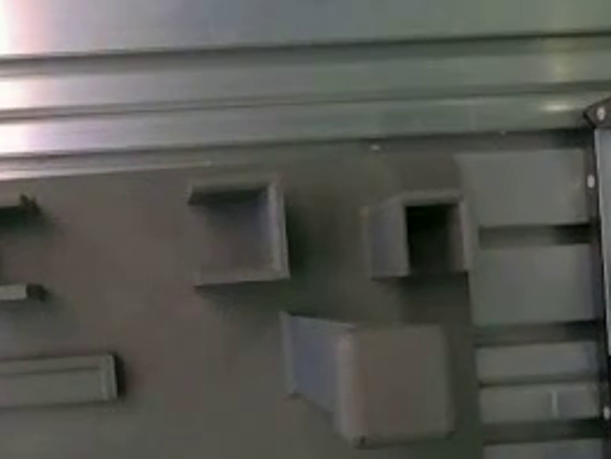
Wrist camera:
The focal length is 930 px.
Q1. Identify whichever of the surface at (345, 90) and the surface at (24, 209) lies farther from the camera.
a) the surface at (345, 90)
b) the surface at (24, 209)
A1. a

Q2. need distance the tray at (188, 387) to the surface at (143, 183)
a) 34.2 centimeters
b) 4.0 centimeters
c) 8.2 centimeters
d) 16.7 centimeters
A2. c

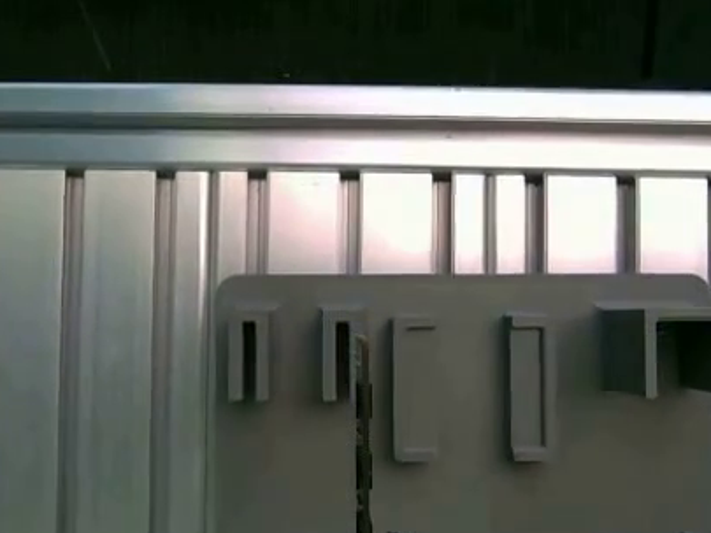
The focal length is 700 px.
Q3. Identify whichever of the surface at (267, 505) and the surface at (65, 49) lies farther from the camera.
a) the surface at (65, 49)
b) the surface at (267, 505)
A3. a

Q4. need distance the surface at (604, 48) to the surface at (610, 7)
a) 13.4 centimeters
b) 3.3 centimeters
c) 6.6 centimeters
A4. c

